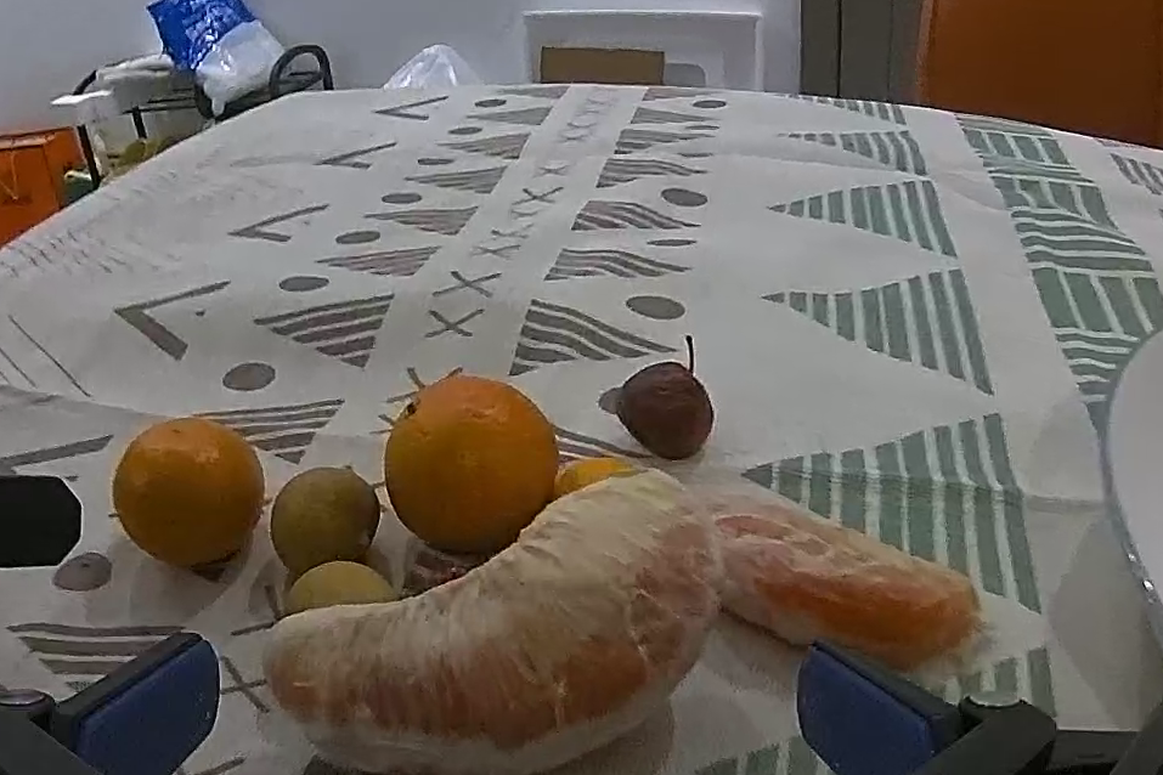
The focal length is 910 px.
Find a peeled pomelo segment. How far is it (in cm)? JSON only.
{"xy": [554, 645], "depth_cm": 15.8}
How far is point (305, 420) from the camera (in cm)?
26.8
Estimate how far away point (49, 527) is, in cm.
16.2
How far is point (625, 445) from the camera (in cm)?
24.1
